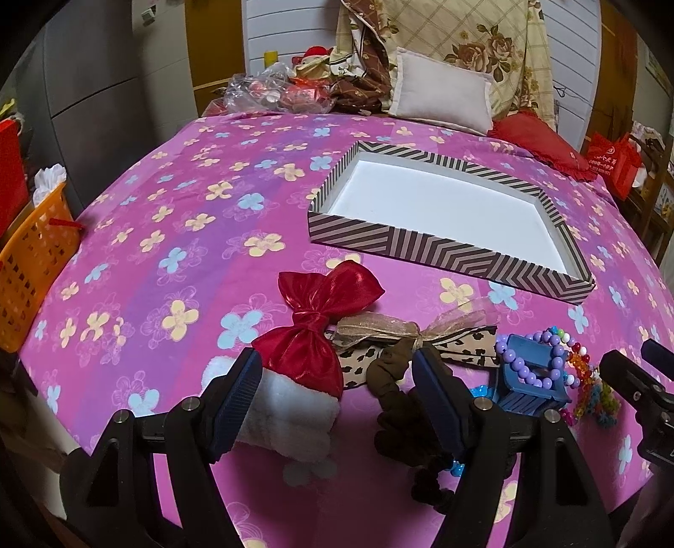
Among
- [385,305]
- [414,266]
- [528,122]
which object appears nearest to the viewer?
[385,305]

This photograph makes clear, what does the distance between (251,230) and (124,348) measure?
189 mm

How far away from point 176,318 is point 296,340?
12.1cm

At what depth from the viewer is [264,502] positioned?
0.109m

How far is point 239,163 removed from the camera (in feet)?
1.396

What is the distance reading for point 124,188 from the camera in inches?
16.35

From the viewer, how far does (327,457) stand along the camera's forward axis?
5.24 inches

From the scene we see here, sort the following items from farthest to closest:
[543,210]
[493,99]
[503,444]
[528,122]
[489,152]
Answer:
[493,99], [528,122], [489,152], [543,210], [503,444]

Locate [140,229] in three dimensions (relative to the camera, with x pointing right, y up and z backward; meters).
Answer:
(-0.288, 0.068, -0.298)

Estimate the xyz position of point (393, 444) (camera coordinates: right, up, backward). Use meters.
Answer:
(0.032, -0.097, -0.123)

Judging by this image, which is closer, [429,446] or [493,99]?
[429,446]

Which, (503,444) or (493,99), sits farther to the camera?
(493,99)

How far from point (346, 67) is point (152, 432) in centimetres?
113.6

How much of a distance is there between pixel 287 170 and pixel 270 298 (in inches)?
8.92

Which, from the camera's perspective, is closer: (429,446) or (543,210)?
(429,446)

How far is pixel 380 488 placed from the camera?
118 millimetres

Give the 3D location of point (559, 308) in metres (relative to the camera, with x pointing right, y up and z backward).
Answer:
(0.244, -0.035, -0.206)

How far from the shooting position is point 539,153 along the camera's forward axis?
0.563m

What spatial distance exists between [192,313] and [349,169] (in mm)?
280

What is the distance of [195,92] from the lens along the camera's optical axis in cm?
99.6

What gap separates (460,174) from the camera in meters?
0.368

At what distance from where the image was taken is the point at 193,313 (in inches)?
8.10
